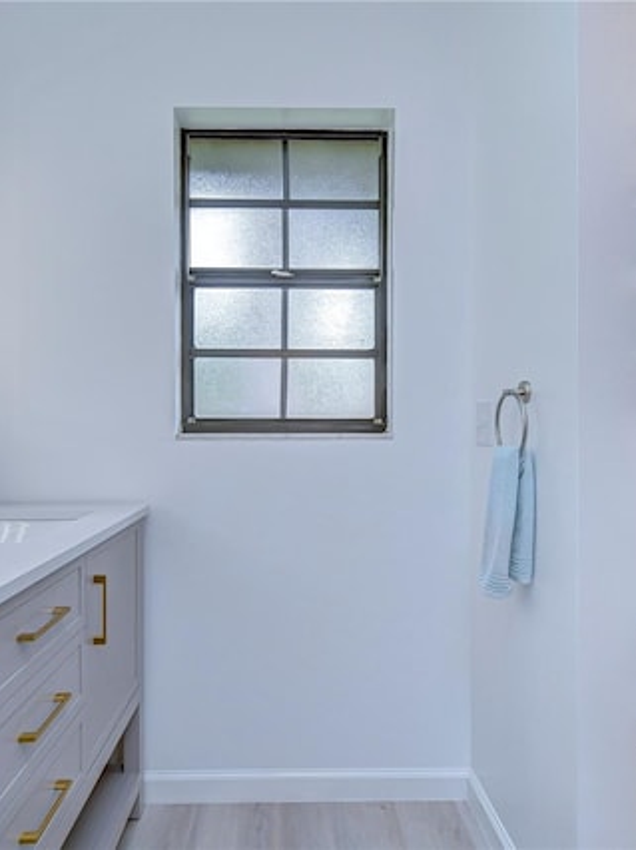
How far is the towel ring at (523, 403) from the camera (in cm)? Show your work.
Opposite edges: (525, 380), (520, 449)
Physical span: about 16.8 cm
Span in the image = sqrt((525 - 520)^2 + (449 - 380)^2) = 69 px
Focal length: about 660 px
Distance from the camera = focal length * physical span / span in the image = 660 * 16.8 / 69 = 160.7 cm
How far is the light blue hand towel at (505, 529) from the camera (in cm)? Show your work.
Opposite edges: (516, 447), (505, 594)
Physical span: about 34.0 cm
Span in the image = sqrt((516 - 505)^2 + (594 - 447)^2) = 147 px
Distance from the camera = focal length * physical span / span in the image = 660 * 34.0 / 147 = 152.7 cm
